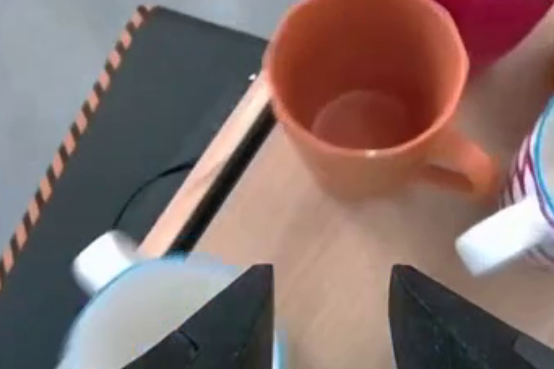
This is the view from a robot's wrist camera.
How long is the handle at 509,233 please?
1: 57 mm 2: 36 mm
Answer:
2: 36 mm
need width of the handle at 509,233
1: 37 mm 2: 17 mm 3: 79 mm
Answer:
2: 17 mm
what depth is the orange mug at 364,54 at
1: 274 mm 2: 493 mm
Answer:
1: 274 mm
What distance separates the handle at 509,233 from the camera?
1: 110 mm 2: 203 mm 3: 376 mm
Answer:
2: 203 mm
